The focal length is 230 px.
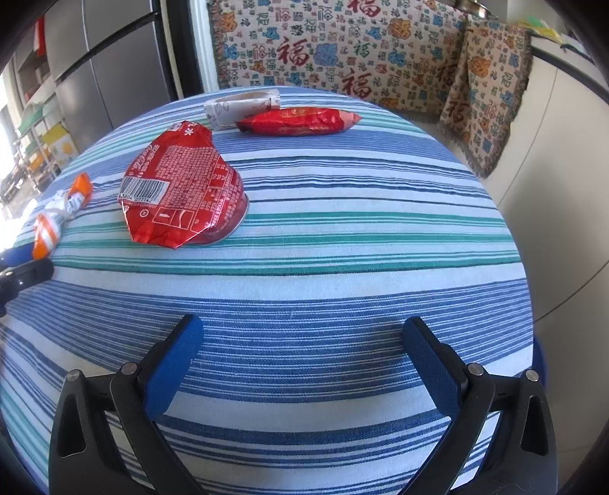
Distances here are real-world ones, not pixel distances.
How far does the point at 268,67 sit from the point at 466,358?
0.95 metres

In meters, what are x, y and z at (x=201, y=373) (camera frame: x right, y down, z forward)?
(-0.047, 0.056, 0.091)

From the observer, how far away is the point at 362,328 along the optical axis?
10.5 centimetres

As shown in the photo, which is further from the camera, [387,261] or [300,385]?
[387,261]

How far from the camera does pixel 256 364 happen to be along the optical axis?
9.6 centimetres

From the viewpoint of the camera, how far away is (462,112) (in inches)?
24.77

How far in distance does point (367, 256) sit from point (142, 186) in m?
0.13

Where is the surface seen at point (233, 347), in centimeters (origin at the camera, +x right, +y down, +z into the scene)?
(-3.2, 4.4, 10.0)

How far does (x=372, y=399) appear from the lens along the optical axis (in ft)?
0.28

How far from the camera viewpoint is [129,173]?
0.340 ft

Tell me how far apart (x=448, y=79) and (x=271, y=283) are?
1026mm

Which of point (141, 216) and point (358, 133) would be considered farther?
point (358, 133)

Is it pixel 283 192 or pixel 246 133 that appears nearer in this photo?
pixel 283 192

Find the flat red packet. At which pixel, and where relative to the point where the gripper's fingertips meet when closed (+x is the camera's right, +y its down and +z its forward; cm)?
(183, 190), offset (-6.5, -7.1, -1.7)

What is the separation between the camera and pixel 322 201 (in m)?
0.15

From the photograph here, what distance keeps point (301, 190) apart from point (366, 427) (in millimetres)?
148

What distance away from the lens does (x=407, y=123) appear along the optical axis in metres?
0.25

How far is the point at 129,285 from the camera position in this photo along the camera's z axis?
0.12 m
